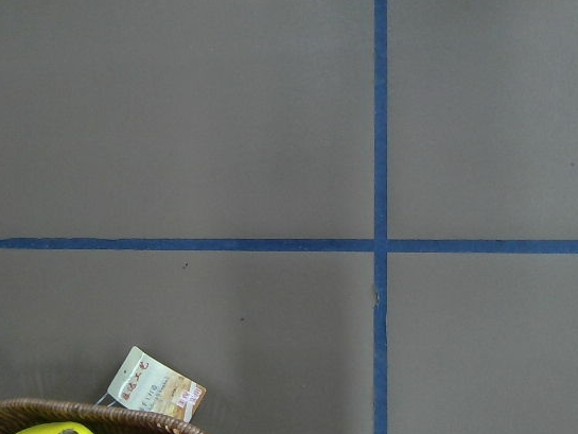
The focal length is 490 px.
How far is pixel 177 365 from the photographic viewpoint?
40.2 cm

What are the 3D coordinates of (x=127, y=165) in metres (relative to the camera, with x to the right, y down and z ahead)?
(-0.139, -0.045, 0.427)

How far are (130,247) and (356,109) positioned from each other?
22.1 cm

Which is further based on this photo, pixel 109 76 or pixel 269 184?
pixel 109 76

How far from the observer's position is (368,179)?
1.271 ft

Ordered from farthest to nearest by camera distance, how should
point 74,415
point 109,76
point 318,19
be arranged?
point 109,76, point 318,19, point 74,415

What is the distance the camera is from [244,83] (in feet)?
1.358

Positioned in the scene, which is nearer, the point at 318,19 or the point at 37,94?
the point at 318,19

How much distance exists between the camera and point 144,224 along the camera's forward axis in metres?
0.419

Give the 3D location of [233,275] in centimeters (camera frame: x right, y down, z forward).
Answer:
(-4.5, 4.8, 40.0)

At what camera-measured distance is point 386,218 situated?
1.254 feet

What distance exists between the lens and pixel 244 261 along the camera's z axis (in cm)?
40.0

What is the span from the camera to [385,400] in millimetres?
370

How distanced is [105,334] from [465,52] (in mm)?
372

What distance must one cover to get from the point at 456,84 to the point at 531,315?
183 millimetres

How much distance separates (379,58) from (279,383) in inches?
10.65

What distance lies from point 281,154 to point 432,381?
21.1 cm

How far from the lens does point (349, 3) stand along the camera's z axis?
1.324ft

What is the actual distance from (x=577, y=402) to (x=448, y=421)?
0.091 m

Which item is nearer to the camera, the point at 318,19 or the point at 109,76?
the point at 318,19

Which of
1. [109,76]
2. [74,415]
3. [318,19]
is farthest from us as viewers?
[109,76]

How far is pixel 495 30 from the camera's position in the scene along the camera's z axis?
37.9cm

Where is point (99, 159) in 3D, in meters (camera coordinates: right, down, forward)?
(-0.166, -0.050, 0.432)
